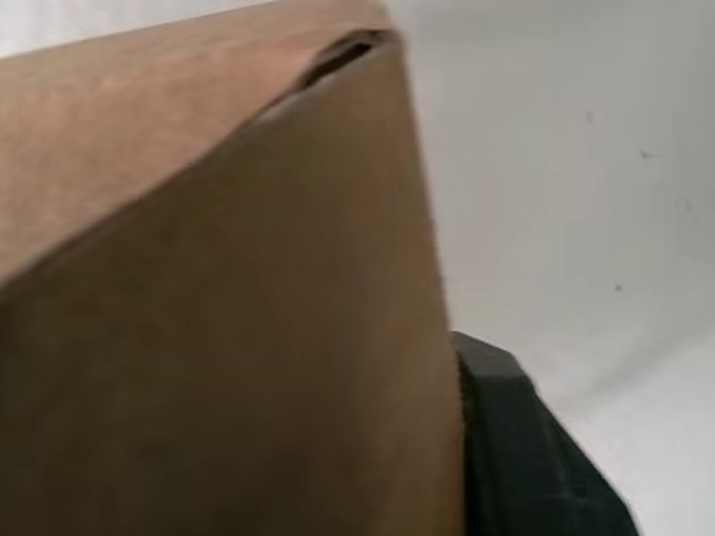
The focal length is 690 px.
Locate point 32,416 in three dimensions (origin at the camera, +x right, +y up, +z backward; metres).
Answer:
(-0.028, -0.013, -0.058)

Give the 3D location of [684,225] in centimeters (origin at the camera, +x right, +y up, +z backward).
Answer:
(7.0, 0.9, -14.6)

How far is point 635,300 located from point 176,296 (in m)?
0.12

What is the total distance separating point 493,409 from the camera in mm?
69

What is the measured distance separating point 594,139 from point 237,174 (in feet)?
0.31

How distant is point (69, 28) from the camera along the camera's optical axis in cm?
11.4

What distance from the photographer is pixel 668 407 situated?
0.16 meters

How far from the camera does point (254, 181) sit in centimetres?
6.4

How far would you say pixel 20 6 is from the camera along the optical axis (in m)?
0.11

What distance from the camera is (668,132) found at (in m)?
0.14

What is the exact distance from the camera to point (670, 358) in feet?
0.50

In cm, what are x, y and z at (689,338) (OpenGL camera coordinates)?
(7.5, -1.6, -15.3)

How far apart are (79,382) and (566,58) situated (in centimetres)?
11.0

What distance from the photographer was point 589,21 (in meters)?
0.13

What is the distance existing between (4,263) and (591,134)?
0.367ft

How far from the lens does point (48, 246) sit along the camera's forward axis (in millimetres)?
60

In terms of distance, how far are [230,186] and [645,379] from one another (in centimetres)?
12.3
